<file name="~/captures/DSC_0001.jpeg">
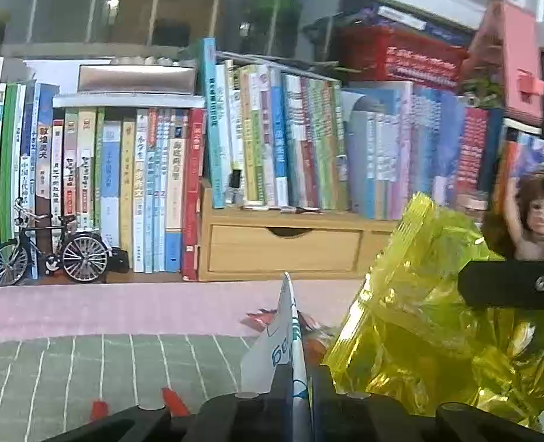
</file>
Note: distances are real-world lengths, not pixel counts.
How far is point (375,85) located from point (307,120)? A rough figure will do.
The distance is about 137 mm.
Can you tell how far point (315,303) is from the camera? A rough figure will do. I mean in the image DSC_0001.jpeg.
Maybe 567 mm.
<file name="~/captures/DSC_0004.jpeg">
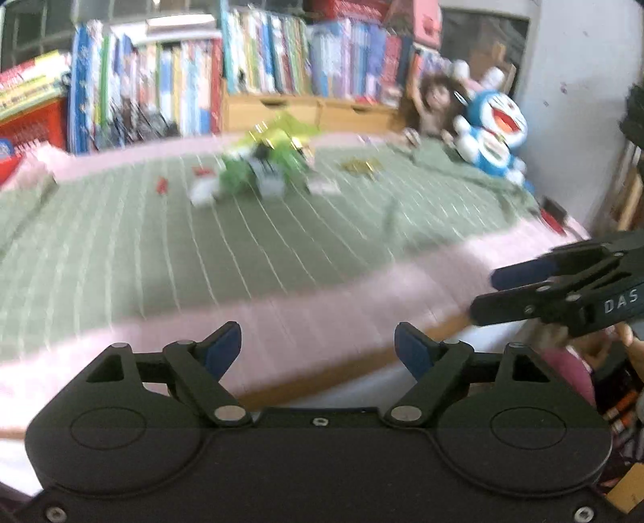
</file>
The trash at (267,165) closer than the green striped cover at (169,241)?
no
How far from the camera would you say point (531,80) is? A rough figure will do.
That's 559 mm.
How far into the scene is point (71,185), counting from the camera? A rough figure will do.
Depth: 356 mm.
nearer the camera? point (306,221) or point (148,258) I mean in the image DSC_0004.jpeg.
Pretty sure it's point (148,258).
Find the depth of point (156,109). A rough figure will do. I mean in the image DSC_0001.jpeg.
Maybe 566 mm.
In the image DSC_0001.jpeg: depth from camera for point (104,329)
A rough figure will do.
Around 439 mm.
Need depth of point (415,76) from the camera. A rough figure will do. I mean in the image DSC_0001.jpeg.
Around 700 mm.
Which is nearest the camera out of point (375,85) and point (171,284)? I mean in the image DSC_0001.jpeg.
Looks like point (171,284).
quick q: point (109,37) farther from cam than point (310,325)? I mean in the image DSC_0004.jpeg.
yes
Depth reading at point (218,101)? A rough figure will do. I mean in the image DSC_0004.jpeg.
Its depth is about 599 mm.
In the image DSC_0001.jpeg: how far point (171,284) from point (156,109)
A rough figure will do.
roughly 238 mm
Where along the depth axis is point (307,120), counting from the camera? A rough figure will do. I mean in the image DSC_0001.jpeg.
676 mm from the camera.
